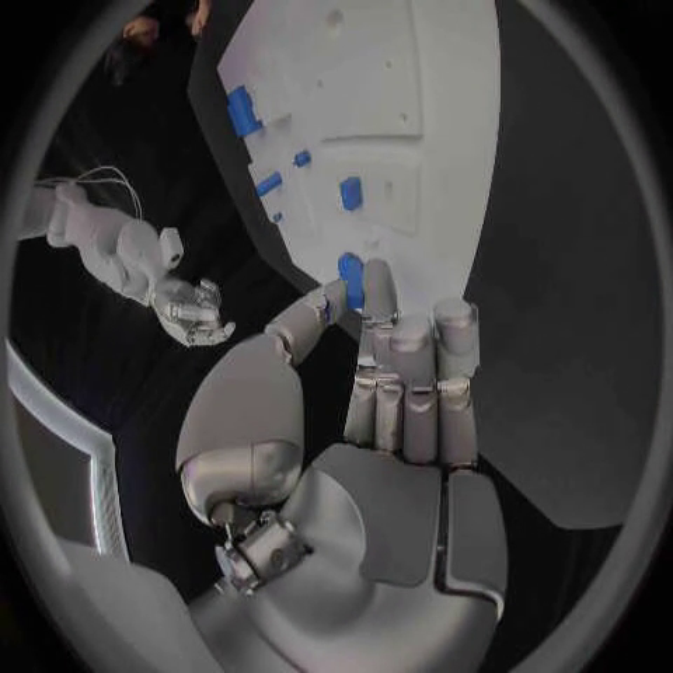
the point at (234, 185) distance from lens: 485 millimetres
front-most of the point at (461, 246), the point at (295, 223): the point at (461, 246)
the point at (361, 146) rearward offset from the point at (387, 132): 30 millimetres
direct distance the point at (295, 223)–the point at (234, 185): 393 millimetres
range to the point at (347, 258): 247 millimetres
the point at (338, 171) depth: 167 millimetres
true distance the point at (338, 171) to the point at (387, 132): 72 millimetres
point-to-point distance the point at (461, 246)–the point at (347, 258): 150 millimetres
